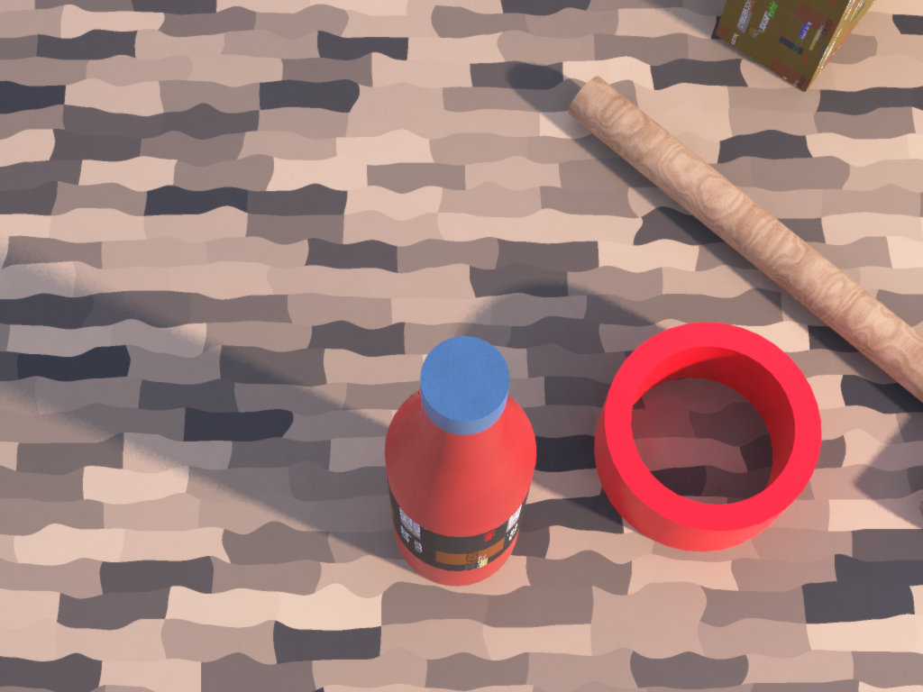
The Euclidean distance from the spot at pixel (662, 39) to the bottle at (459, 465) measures 35.3 cm.
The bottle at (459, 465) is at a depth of 54.0 cm.
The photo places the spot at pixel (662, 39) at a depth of 80.1 cm.
